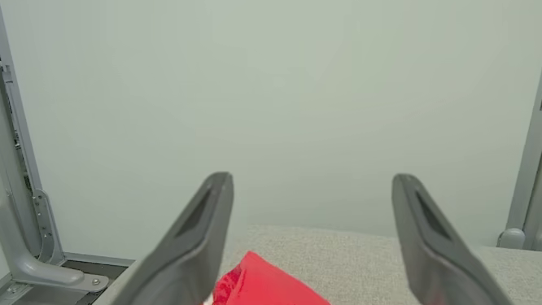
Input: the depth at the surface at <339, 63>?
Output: Roughly 66.6 centimeters.
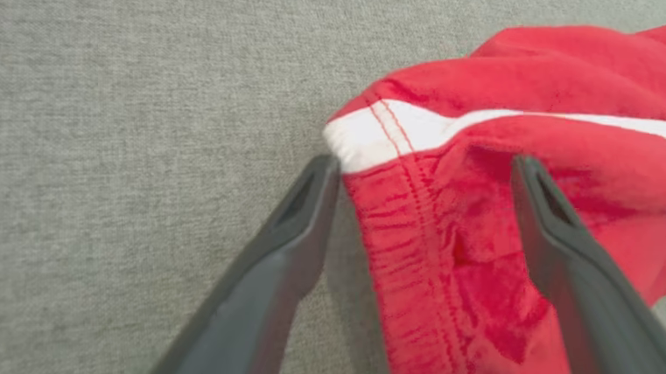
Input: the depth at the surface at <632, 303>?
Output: Roughly 6.1 centimeters.
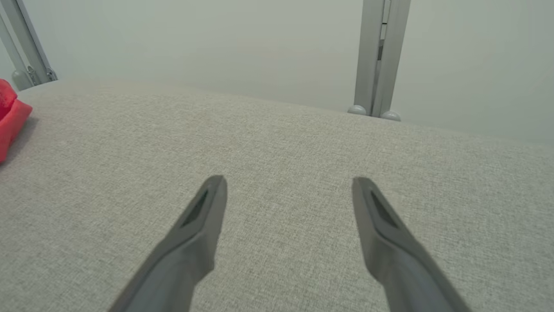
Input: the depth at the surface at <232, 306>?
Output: Roughly 17.4 centimeters.
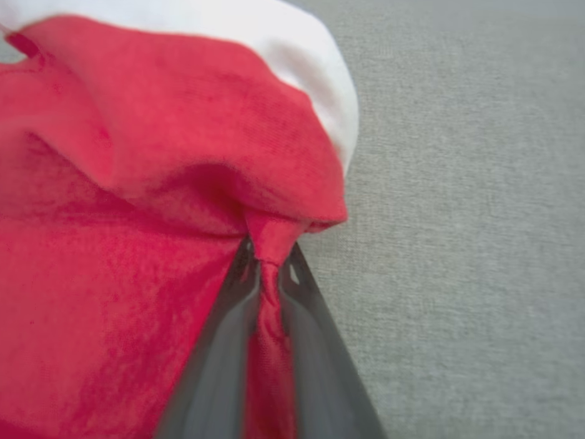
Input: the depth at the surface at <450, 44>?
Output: Roughly 21.4 centimeters.
